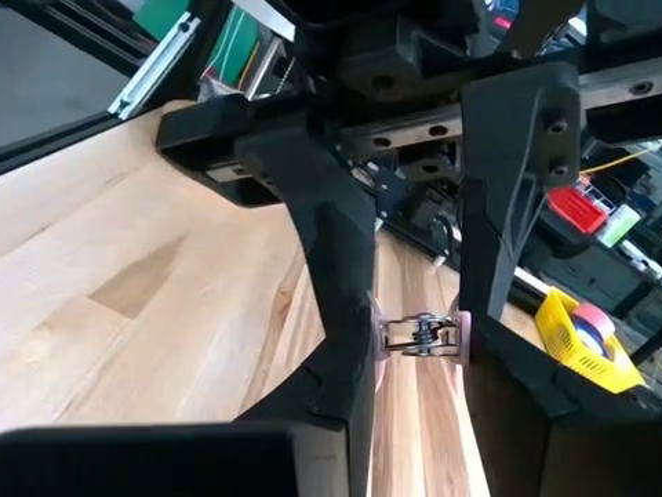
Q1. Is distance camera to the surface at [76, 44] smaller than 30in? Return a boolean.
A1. true

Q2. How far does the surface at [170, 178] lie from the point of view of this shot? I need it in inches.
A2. around 17.8in

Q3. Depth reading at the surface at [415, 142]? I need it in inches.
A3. around 6.4in

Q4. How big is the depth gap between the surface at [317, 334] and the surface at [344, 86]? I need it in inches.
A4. around 9.2in

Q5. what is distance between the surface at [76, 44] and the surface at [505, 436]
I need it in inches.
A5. around 26.4in

